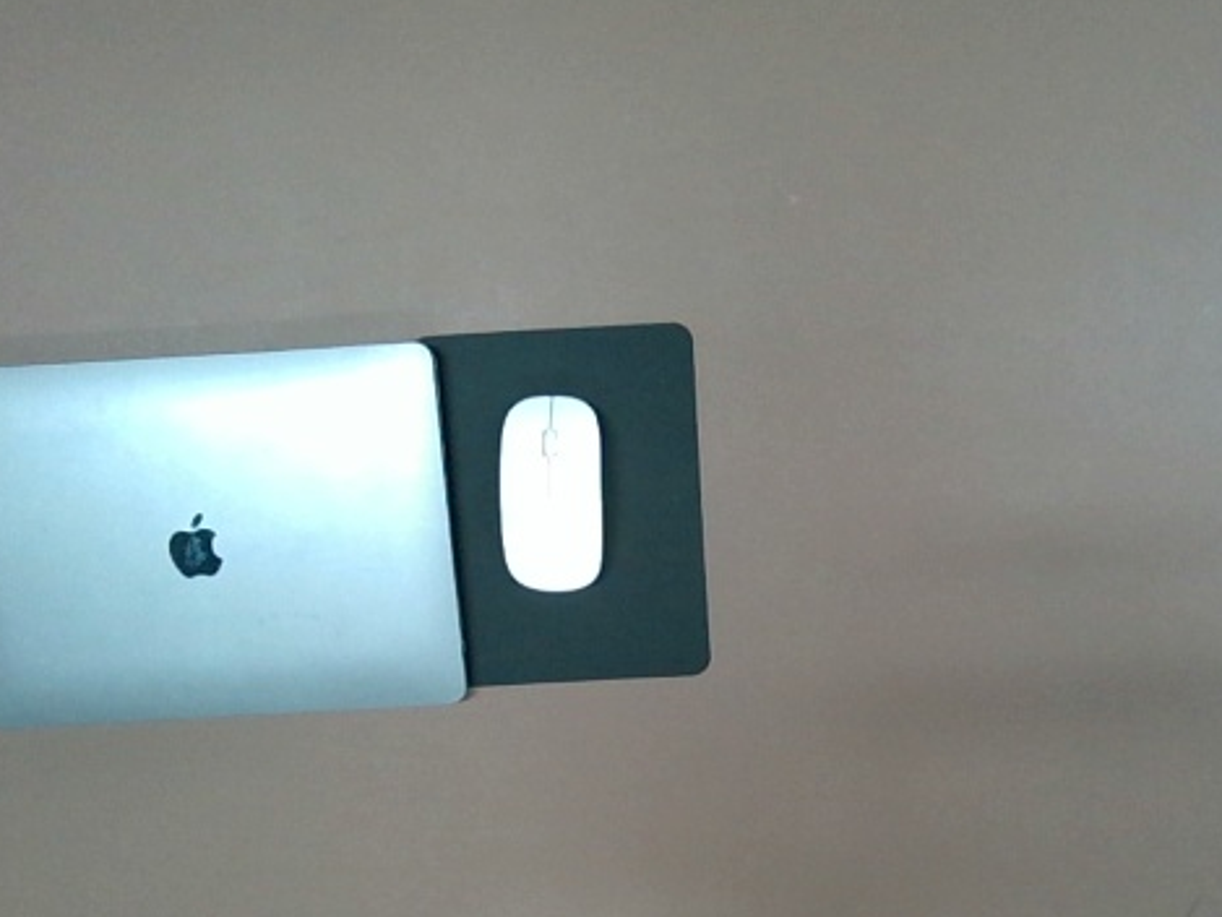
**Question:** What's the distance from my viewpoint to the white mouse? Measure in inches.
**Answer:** Approximately 22.7 inches.

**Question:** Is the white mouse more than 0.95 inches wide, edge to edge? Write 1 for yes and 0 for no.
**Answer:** 1

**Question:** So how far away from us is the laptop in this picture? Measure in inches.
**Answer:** Around 23.1 inches.

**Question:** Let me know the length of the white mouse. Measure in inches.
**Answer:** Looks like 4.5 inches.

